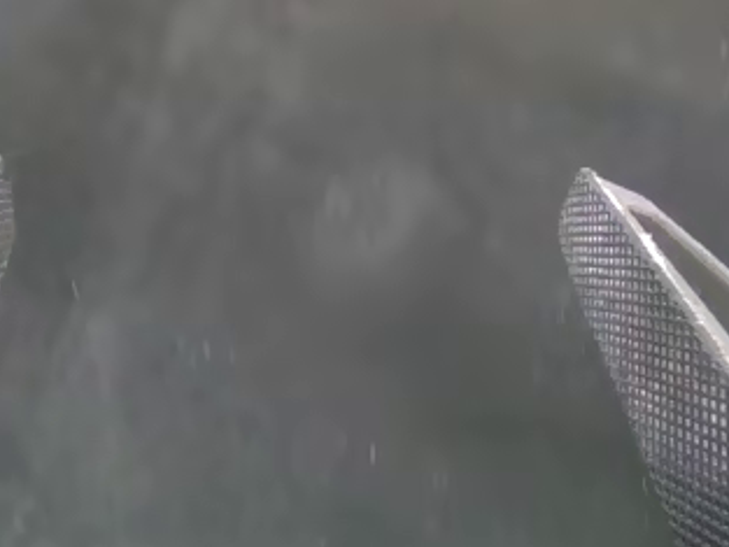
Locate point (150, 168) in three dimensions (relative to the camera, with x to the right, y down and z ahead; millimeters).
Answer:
(-86, -42, 294)

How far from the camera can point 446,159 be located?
322 mm

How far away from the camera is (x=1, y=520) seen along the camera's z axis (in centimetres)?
24.5

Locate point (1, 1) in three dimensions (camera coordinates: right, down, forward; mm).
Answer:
(-158, -119, 302)

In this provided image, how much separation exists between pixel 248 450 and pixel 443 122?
0.158 m

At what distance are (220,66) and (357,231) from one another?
0.093 metres

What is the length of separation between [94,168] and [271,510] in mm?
147

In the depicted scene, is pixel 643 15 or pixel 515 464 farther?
pixel 643 15

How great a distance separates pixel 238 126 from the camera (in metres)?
0.307

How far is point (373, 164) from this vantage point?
315 mm

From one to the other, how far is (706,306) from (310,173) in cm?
21.3

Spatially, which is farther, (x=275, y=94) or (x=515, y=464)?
(x=275, y=94)

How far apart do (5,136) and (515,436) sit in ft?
0.751

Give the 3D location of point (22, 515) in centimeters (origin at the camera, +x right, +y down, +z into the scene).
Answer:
(-11.7, 8.3, 24.7)

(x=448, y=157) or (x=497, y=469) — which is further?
(x=448, y=157)

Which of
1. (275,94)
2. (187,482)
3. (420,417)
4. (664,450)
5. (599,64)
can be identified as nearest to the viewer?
(664,450)

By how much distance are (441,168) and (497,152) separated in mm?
26

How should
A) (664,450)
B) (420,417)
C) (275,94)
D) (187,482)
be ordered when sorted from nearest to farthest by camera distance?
1. (664,450)
2. (187,482)
3. (420,417)
4. (275,94)

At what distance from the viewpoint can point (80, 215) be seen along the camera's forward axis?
0.925 feet

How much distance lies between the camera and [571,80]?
0.346 m

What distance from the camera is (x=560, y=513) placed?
28.8 centimetres

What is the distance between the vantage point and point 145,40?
311 mm

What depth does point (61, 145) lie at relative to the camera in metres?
0.289
